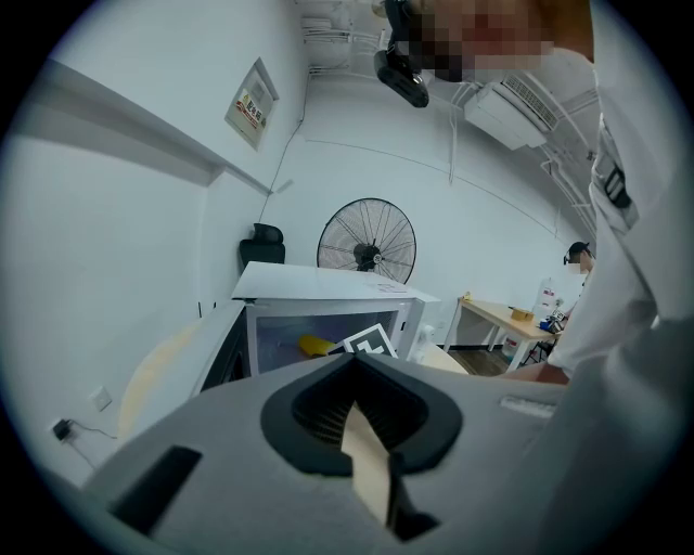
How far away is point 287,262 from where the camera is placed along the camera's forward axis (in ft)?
5.236

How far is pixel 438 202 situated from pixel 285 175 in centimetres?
159.2

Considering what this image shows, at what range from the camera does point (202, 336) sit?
102 millimetres

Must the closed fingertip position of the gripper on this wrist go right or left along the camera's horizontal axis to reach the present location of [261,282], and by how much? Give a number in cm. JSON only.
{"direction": "left", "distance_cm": 16.1}

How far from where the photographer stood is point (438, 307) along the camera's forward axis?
1.215ft

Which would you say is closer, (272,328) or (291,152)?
(272,328)

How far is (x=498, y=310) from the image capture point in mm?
1408

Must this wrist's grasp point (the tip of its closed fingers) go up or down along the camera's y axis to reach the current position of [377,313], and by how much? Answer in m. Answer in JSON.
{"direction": "down", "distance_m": 0.047}

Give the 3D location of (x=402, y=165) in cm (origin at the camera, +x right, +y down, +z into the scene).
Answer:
(54.5, -113.2, 146.9)

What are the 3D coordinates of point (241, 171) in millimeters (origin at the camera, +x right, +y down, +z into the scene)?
(-728, -689, 871)

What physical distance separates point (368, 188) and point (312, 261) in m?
0.921

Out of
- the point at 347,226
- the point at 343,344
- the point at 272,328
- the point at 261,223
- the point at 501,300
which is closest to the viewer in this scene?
the point at 343,344

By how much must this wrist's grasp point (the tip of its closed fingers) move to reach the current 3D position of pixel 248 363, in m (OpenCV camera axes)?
(-0.152, 0.074, 0.084)

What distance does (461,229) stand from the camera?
1.609 metres

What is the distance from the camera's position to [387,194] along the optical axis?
152.3 cm

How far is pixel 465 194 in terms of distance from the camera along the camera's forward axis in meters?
1.537

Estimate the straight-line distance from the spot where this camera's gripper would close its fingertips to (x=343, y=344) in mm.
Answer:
116

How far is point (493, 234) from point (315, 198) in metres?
2.160

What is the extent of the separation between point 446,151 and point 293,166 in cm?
168.7

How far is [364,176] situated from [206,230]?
1423 mm

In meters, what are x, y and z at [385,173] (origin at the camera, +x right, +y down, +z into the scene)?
(0.356, -1.017, 1.483)

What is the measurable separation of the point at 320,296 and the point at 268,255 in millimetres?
1254

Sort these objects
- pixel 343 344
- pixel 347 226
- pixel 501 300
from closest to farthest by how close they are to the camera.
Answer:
pixel 343 344, pixel 347 226, pixel 501 300

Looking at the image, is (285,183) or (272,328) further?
(285,183)

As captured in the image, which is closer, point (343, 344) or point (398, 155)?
point (343, 344)

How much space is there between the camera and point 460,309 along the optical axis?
174.9 cm

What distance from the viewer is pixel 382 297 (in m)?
0.314
